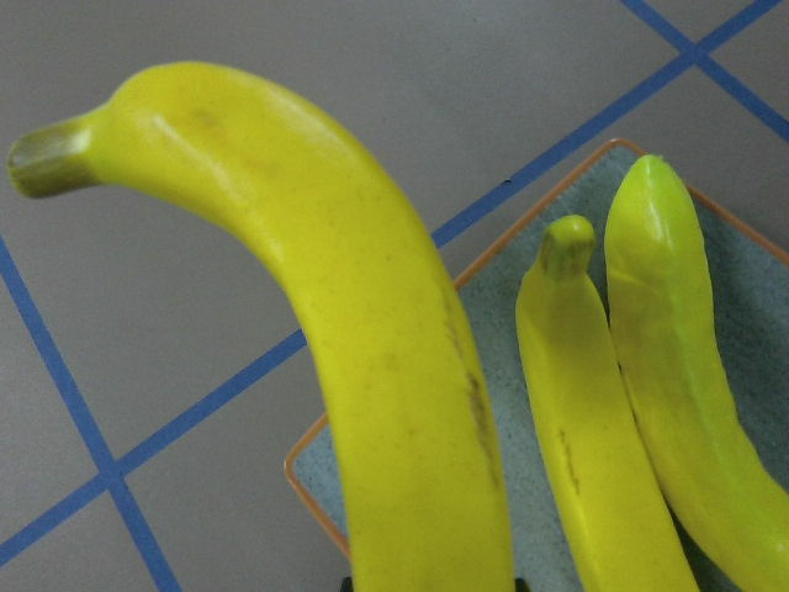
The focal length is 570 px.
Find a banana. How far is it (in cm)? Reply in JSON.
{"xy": [212, 138], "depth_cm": 14.0}
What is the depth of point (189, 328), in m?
0.32
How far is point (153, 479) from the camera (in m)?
0.30
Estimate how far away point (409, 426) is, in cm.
12.7
